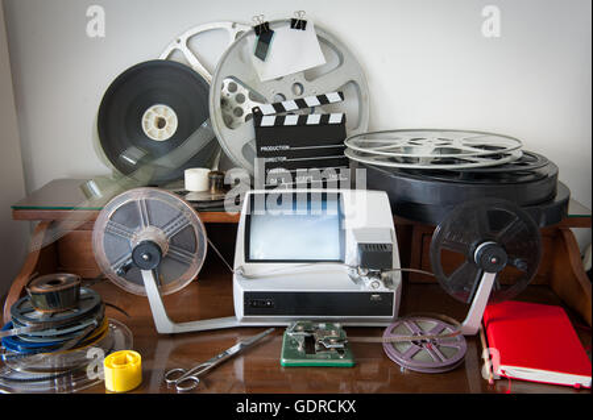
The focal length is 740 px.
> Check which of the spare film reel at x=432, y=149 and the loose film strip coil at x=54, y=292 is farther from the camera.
the spare film reel
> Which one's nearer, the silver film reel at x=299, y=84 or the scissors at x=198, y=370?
the scissors
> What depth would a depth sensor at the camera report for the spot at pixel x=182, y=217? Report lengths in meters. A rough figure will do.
1.10 m
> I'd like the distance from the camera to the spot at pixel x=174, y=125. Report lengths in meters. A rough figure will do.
1.37 m
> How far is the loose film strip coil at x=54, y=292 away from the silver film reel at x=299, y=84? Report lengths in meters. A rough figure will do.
0.60 m
